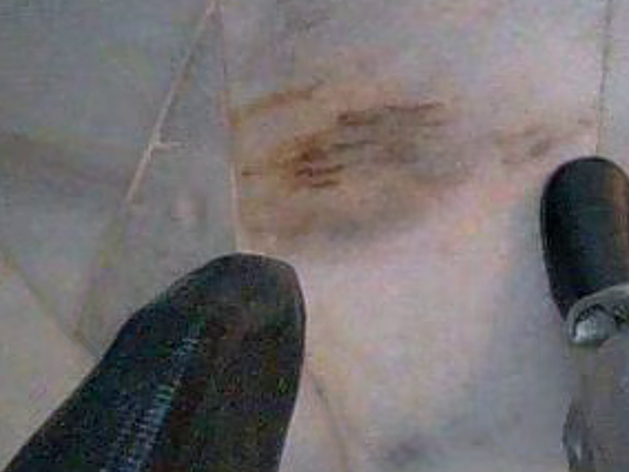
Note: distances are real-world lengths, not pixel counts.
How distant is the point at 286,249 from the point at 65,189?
0.173 m

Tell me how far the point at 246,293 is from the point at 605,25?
566 mm

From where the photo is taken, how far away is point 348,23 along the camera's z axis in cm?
63.5

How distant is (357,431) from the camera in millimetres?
660

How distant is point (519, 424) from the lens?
2.069 feet

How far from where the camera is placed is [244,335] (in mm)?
82

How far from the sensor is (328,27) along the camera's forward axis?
639 mm

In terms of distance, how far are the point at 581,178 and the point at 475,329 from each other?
0.132 m

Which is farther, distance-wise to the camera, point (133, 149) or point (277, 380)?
point (133, 149)

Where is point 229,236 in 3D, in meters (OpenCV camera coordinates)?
(-0.060, -0.001, 0.670)

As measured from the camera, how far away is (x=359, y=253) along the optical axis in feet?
2.125

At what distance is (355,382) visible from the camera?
65.7cm

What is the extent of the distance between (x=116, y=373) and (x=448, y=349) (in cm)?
57.8

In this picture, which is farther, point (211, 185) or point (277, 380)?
point (211, 185)

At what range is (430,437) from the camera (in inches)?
25.48

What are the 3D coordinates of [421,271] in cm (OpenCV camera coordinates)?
(7.8, 2.5, 63.8)

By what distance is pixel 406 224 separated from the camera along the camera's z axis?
638 millimetres

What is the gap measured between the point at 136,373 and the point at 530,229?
1.862 ft

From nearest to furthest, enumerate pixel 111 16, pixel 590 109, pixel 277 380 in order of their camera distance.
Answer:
pixel 277 380, pixel 590 109, pixel 111 16

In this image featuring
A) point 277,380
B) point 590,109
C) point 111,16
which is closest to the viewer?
point 277,380

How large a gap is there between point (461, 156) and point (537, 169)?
0.177 ft

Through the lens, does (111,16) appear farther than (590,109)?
Yes

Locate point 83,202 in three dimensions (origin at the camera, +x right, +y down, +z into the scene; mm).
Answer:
(-167, -25, 697)
